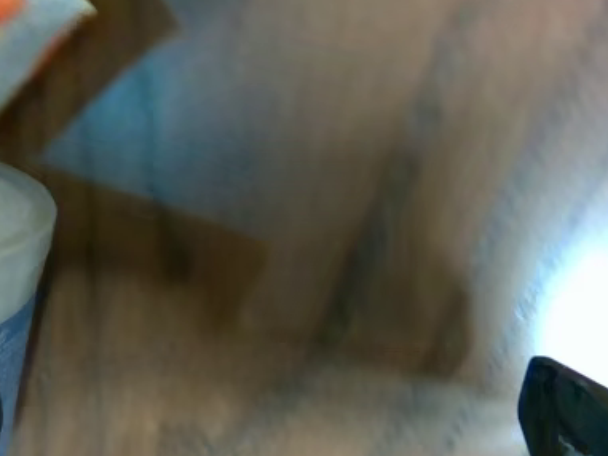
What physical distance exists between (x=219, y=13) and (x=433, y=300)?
79 mm

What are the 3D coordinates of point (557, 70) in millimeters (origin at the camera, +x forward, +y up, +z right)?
(105, 31, 49)

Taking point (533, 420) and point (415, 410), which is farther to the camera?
point (415, 410)

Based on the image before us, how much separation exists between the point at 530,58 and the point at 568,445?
71mm

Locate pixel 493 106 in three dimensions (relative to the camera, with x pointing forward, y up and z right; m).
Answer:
(0.108, 0.025, 0.038)

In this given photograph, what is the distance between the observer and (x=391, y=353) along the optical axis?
4.77 inches

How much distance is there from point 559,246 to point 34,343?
0.433 ft

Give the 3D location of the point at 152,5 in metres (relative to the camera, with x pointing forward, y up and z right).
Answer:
(0.114, 0.051, -0.035)

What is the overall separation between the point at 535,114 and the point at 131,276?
98 mm

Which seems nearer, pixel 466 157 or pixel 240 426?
pixel 466 157

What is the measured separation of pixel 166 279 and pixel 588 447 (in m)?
0.091

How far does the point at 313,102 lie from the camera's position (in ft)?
0.372

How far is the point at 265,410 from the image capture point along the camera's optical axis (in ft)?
0.423

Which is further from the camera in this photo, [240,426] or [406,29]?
[240,426]

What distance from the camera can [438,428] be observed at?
0.403 feet

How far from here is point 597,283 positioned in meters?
0.112

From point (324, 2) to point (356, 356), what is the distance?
7.9cm

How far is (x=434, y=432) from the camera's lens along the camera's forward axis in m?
0.123

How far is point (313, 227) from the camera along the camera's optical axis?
0.389 ft

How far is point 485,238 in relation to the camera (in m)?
0.113

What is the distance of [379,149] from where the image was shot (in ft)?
0.371
